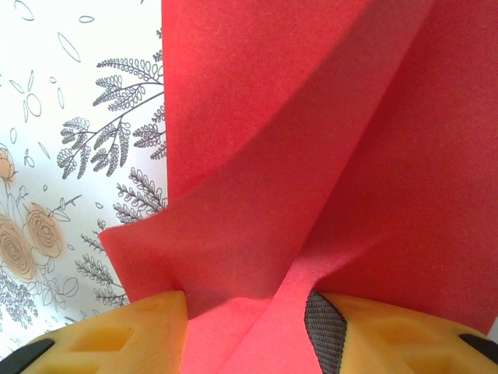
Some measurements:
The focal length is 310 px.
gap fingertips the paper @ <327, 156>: 5.1 centimetres
